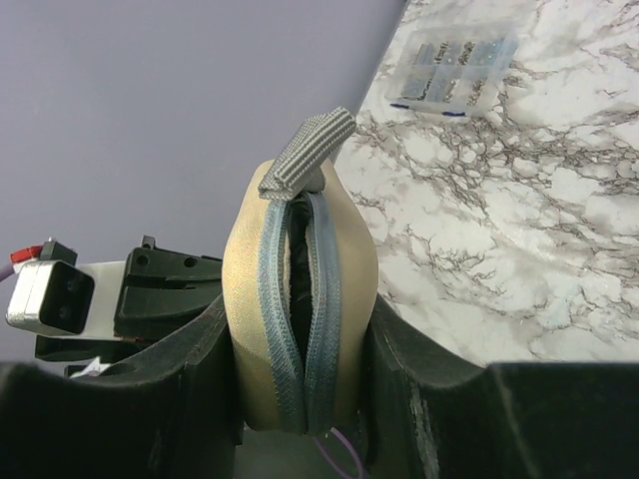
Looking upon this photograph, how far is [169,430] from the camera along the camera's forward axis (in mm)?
62

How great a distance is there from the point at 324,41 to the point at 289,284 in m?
0.79

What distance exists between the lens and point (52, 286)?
23.8 cm

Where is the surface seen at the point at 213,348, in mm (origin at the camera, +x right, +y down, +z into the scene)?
(-24, 24, 87)

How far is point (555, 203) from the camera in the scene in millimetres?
510

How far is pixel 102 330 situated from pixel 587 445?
299mm

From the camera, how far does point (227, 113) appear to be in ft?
2.35

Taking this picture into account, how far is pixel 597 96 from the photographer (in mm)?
502

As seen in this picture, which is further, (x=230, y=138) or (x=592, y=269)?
(x=230, y=138)

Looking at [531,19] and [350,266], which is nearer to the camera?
[350,266]

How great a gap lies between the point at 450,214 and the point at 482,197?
0.180ft

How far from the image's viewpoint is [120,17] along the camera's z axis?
571 millimetres

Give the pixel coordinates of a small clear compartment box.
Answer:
(454, 65)

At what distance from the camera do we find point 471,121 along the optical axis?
0.63 m

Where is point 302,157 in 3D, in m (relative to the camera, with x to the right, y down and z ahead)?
(-0.005, -0.020, 0.091)

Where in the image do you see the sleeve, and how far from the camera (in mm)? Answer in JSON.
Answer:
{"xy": [344, 289], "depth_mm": 98}

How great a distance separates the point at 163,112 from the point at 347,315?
0.66m

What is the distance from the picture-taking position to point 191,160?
2.333ft

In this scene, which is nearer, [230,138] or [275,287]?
[275,287]
